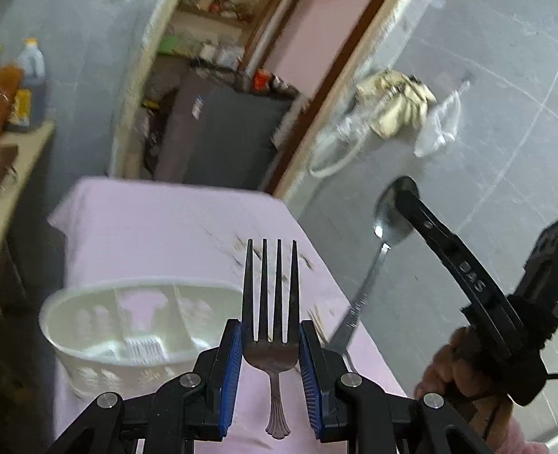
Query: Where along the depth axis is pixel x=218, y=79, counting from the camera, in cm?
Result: 123.4 centimeters.
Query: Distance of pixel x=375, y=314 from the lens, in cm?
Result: 95.4 centimeters.
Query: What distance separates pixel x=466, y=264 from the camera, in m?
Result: 0.131 meters.
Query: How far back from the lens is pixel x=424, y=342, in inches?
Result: 30.6 inches.
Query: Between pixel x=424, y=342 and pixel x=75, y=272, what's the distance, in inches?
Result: 38.0 inches.
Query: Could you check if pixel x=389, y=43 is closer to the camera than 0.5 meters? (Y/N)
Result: N.
